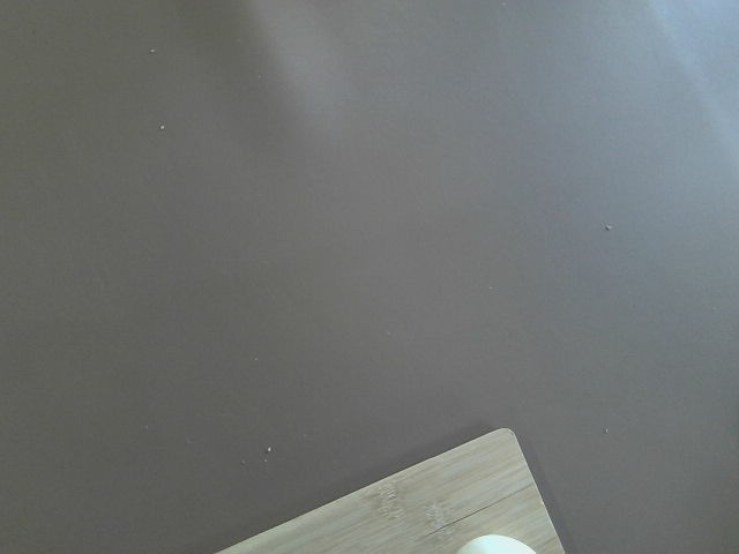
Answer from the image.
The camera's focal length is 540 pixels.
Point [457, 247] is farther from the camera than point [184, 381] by 56 mm.
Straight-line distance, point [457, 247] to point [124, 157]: 221 mm.
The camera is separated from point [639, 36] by 449 mm.
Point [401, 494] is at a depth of 296 mm.
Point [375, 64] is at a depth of 390 mm.
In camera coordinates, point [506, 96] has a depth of 405 mm.
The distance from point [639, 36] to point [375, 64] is 234 mm.
